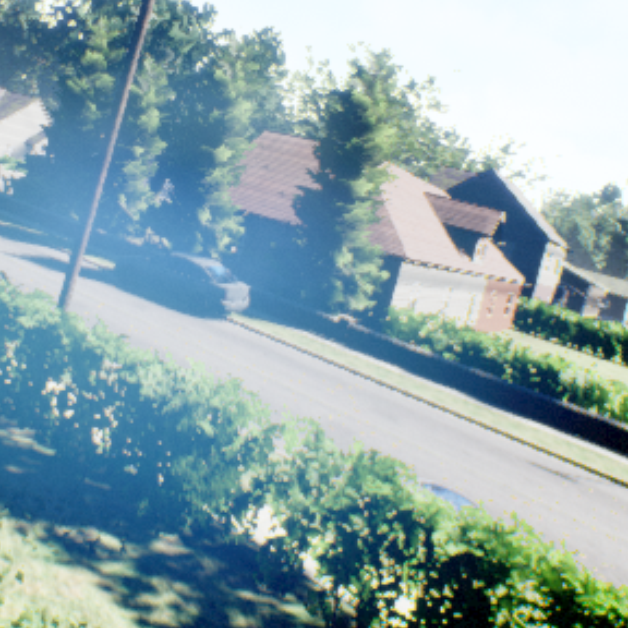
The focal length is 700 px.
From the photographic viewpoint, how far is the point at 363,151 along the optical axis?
85.5 feet

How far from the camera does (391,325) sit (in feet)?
85.5

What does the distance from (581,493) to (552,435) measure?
4645mm

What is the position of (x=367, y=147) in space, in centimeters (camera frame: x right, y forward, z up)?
(192, 2572, 622)

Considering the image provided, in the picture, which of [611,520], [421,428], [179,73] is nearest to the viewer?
[611,520]

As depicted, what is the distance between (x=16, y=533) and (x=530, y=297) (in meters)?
53.2

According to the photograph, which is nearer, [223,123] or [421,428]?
[421,428]

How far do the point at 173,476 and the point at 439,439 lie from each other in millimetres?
9827

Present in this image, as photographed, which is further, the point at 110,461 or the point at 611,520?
the point at 611,520

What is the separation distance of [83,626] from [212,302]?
53.2 ft

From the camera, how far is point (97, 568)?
308 inches

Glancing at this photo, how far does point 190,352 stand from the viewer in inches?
705

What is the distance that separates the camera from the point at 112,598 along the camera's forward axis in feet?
24.4

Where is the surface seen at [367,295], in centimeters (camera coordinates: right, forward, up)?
(193, 2849, 93)

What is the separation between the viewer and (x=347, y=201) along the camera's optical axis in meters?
27.0

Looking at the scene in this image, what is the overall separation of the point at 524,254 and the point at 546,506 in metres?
44.3

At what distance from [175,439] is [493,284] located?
124ft

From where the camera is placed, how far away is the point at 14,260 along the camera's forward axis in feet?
72.1

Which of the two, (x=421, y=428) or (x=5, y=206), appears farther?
(x=5, y=206)

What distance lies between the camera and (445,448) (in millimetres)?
17083

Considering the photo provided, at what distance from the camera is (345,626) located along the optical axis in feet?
28.2

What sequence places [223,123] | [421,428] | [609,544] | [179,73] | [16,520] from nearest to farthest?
[16,520], [609,544], [421,428], [223,123], [179,73]

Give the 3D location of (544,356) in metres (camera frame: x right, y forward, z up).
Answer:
(6.81, 23.73, -0.99)
